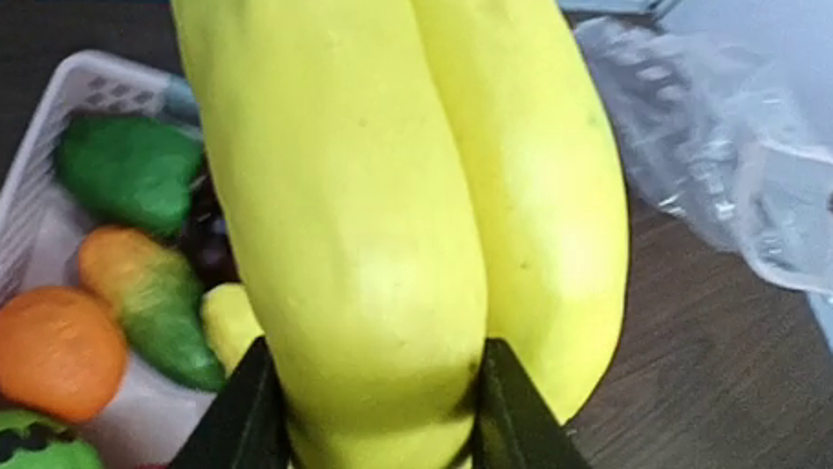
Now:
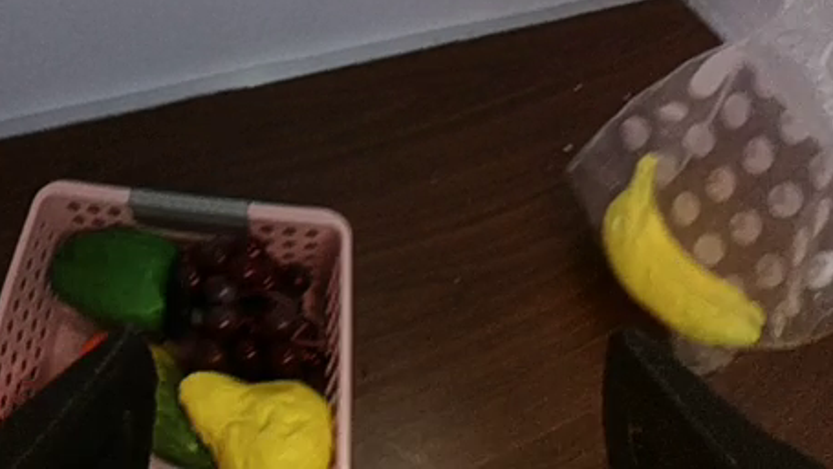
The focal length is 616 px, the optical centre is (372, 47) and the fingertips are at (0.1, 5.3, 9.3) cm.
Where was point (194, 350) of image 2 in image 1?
[220, 261]
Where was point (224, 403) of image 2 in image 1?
[257, 321]
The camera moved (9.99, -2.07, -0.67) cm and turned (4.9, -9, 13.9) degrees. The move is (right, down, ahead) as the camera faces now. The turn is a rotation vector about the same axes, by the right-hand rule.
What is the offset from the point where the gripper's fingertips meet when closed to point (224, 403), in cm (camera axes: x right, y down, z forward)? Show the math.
In image 1: (257, 321)
Lens distortion: too large to triangulate
Depth by eye: about 27.8 cm
Right of the camera: about -7.7 cm
Down from the camera: about 18.5 cm
Offset = (right, down, depth) - fingertips = (-7.7, 18.5, 27.8) - (0.1, 5.3, 9.3) = (-7.8, 13.2, 18.5) cm
Would closing now pinch that exact spot? no
